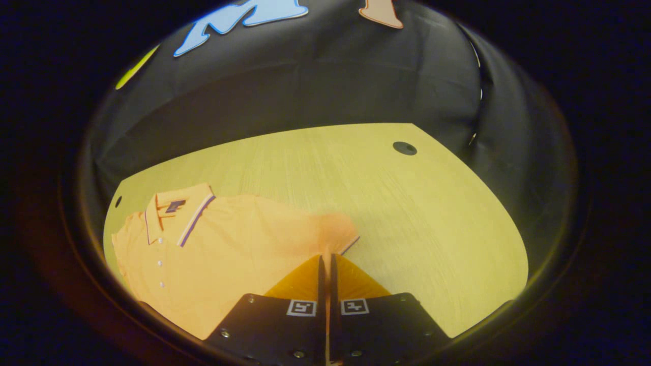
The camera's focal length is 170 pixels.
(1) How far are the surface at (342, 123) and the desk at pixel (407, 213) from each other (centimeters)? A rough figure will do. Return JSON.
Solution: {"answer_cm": 32}
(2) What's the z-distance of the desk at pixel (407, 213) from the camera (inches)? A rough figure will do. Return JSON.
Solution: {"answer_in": 7}
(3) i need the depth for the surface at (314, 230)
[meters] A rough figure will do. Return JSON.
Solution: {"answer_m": 0.17}
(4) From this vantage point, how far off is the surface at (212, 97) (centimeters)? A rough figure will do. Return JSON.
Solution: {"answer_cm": 25}
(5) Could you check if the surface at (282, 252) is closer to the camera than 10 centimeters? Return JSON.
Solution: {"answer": false}
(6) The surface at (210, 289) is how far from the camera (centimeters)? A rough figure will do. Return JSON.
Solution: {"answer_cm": 11}
